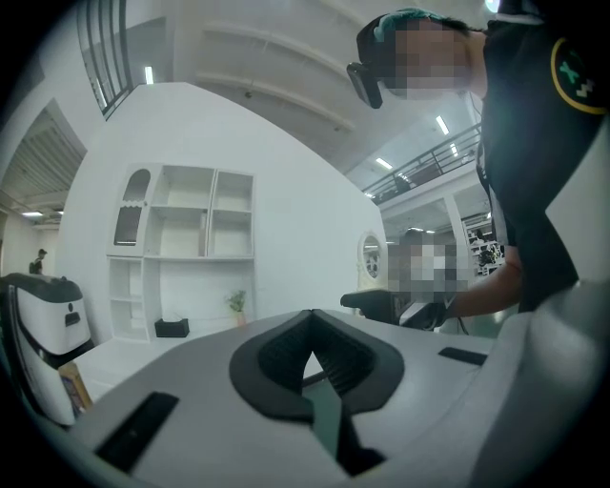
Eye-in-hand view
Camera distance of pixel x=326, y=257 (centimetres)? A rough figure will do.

152 centimetres

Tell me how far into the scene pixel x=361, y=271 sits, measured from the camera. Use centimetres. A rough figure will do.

175 centimetres

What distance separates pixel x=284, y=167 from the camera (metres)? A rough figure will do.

1.54 metres

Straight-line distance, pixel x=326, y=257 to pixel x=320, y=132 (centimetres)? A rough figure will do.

398 centimetres

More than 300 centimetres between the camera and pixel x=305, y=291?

no

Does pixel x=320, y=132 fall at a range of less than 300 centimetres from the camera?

no

